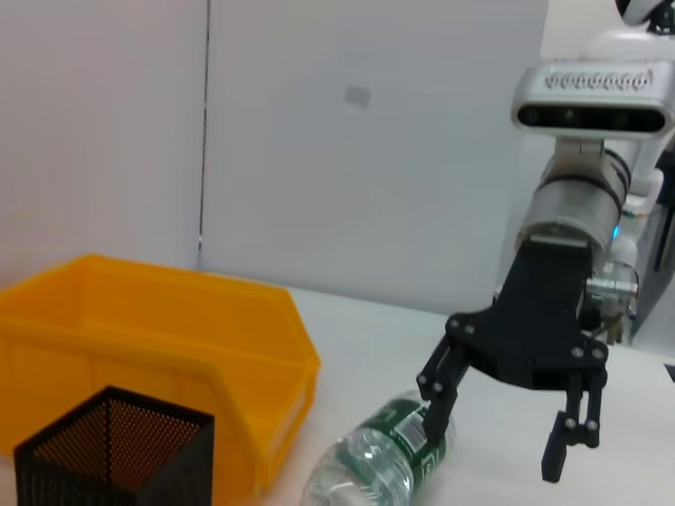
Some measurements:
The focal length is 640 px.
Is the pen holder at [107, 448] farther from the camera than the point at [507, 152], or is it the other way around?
The point at [507, 152]

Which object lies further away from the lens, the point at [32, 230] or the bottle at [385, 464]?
The point at [32, 230]

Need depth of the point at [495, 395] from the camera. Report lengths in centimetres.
Roughly 62.6 cm

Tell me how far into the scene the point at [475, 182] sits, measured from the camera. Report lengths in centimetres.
Roughly 77.5 cm

